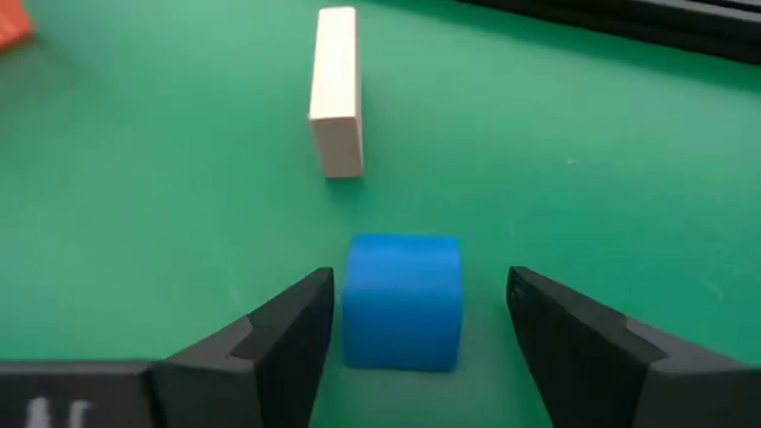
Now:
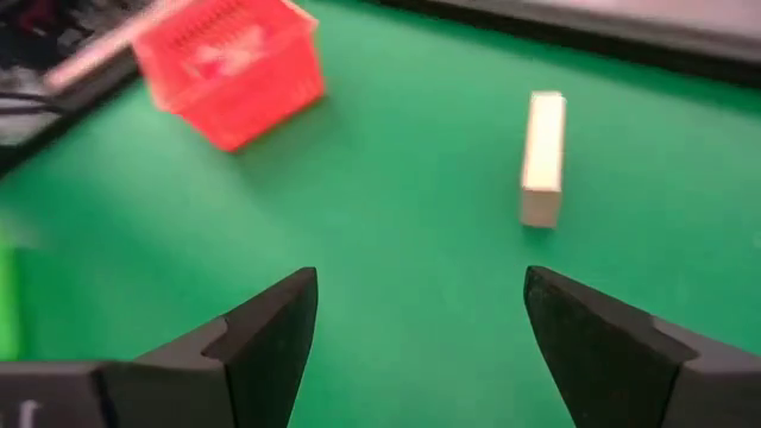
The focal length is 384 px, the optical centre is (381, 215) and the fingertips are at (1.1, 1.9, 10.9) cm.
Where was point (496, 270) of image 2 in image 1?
[293, 242]
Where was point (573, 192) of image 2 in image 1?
[379, 132]
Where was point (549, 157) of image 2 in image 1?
[343, 77]
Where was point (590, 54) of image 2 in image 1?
out of view
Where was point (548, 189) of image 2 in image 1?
[343, 117]
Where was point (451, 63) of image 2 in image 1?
out of view
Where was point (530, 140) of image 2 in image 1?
[316, 59]
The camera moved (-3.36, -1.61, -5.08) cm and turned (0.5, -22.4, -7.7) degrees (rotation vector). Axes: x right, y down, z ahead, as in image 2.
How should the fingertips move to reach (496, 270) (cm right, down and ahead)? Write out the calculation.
Match in image 1: (293, 242)
Lens distortion: small
With the camera's turn undone = (293, 242) rotated by (-0.5, 22.4, 7.7) degrees = (442, 243)
Parallax in x = 442 − 496 = -54 px
Pixels from centre = 442 − 381 = 61 px
Depth = (focal length × move right − pixels from centre × move ahead) ÷ parallax = (384 × (-3.36) − 61 × (-5.08)) ÷ (-54) = (-1290.24 − (-309.88)) ÷ (-54) = -980.36 ÷ (-54) = 18.2 cm
Right of the camera = (x − centre x) × depth ÷ focal length = (496 − 381) × 18.2 ÷ 384 = 5.5 cm
Down from the camera = (y − centre y) × depth ÷ focal length = (270 − 215) × 18.2 ÷ 384 = 2.6 cm
From the fingertips = (right, down, depth) − fingertips = (5.5, 2.6, 18.2) − (1.1, 1.9, 10.9) = (4.4, 0.7, 7.3) cm
Between the fingers? no
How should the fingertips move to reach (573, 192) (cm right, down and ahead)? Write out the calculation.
Match in image 1: (379, 132)
Lens distortion: small
With the camera's turn undone = (379, 132) rotated by (-0.5, 22.4, 7.7) degrees = (549, 140)
Parallax in y = 140 − 192 = -52 px
Pixels from centre = 140 − 215 = -75 px
Depth = (focal length × move down − pixels from centre × move ahead) ÷ parallax = (384 × (-1.61) − (-75) × (-5.08)) ÷ (-52) = (-618.24 − 381) ÷ (-52) = -999.24 ÷ (-52) = 19.2 cm
Right of the camera = (x − centre x) × depth ÷ focal length = (573 − 381) × 19.2 ÷ 384 = 9.6 cm
Down from the camera = (y − centre y) × depth ÷ focal length = (192 − 215) × 19.2 ÷ 384 = -1.1 cm
From the fingertips = (right, down, depth) − fingertips = (9.6, -1.1, 19.2) − (1.1, 1.9, 10.9) = (8.5, -3.0, 8.3) cm
Between the fingers? no
